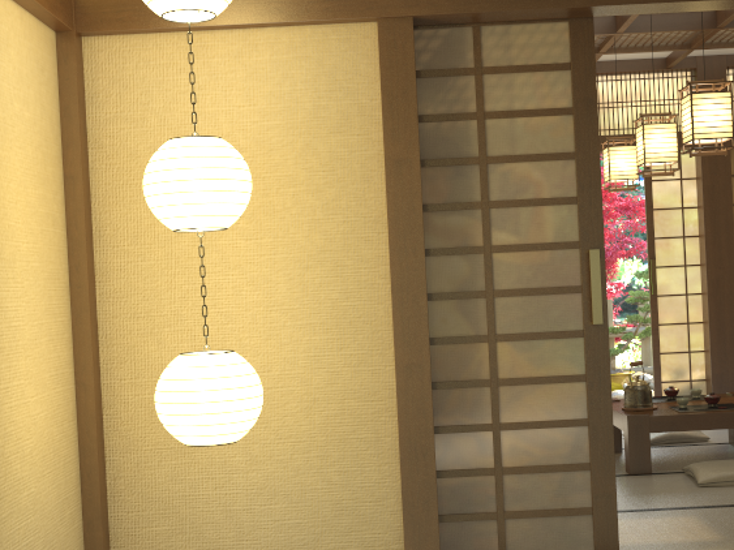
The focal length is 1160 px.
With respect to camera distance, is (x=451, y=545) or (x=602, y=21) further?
(x=602, y=21)

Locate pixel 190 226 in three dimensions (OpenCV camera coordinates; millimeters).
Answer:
(-574, -159, 3800)

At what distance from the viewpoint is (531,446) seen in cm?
466

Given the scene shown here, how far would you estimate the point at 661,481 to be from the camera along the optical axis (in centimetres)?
645

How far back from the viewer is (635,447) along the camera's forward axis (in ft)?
22.0

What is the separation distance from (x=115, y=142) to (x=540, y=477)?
216 centimetres

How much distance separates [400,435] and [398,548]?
0.45 metres

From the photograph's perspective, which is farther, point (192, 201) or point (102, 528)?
point (102, 528)

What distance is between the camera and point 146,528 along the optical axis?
4.57 metres

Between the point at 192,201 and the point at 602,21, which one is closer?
the point at 192,201

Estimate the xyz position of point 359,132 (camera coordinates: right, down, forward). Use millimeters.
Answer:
(-30, -560, 4560)

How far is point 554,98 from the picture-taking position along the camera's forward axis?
15.3ft

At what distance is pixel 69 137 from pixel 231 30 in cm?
75

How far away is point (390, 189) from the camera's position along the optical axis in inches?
177

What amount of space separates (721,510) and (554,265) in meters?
1.79

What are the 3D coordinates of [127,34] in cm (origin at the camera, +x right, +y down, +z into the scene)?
(-94, -94, 458)

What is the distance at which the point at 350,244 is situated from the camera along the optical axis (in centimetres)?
456

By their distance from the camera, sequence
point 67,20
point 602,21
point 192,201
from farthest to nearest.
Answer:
point 602,21 → point 67,20 → point 192,201

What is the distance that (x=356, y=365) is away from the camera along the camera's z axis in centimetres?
455

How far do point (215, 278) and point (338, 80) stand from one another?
92 cm

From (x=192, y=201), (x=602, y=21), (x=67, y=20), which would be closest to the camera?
(x=192, y=201)

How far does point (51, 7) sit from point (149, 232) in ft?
3.02

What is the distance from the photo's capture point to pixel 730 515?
5.46 m
